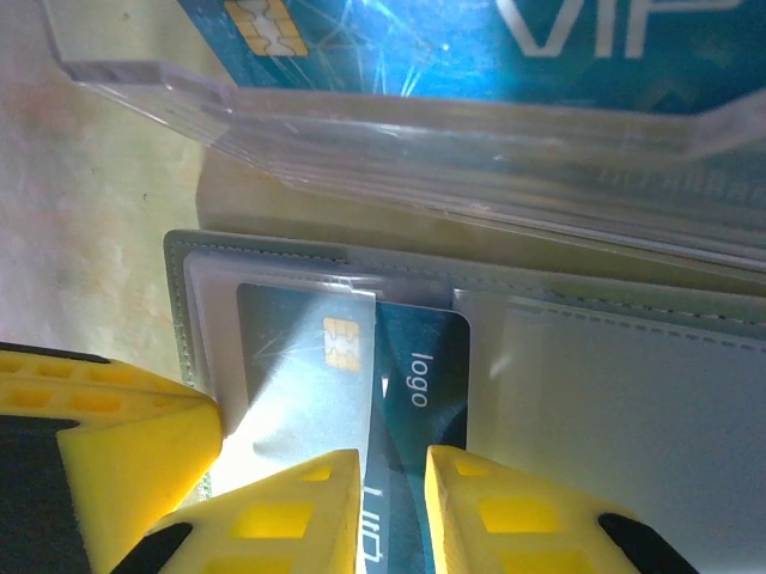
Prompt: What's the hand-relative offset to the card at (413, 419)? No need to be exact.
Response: Right 0.00 m, up 0.01 m, forward 0.00 m

